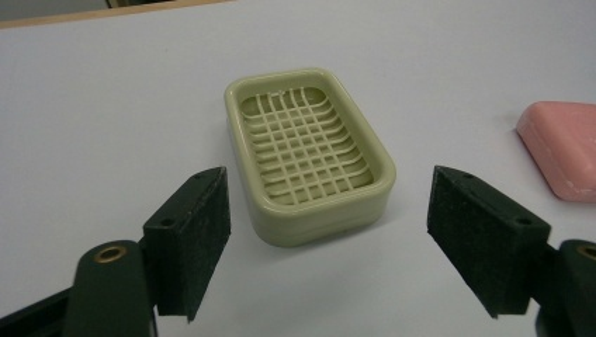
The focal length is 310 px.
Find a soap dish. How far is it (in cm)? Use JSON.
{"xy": [309, 150], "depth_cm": 19.9}
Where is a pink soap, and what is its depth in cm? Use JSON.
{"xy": [561, 148], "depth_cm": 20.0}
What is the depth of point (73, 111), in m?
0.238
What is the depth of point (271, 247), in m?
0.174
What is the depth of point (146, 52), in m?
0.293
